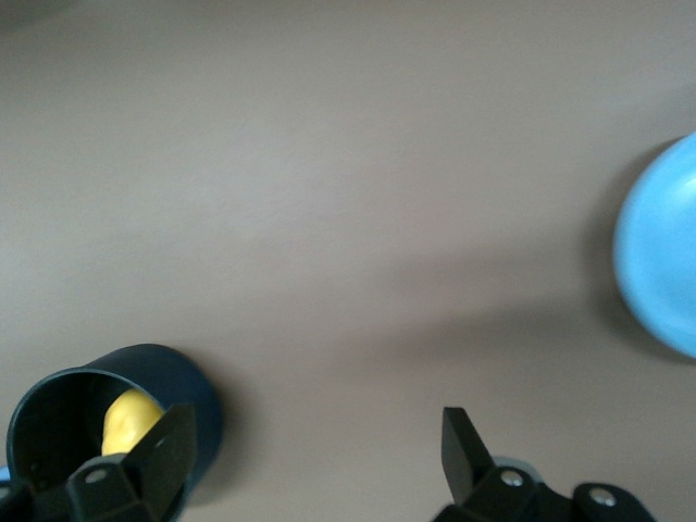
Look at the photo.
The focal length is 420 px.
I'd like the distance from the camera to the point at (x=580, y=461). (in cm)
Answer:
38.9 centimetres
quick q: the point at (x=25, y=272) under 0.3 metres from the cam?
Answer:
no
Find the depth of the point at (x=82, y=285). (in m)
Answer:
0.444 metres
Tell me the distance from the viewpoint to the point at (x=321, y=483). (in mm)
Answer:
428 millimetres
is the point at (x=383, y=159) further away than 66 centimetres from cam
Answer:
no
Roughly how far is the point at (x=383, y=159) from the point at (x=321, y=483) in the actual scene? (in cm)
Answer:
32.9 centimetres
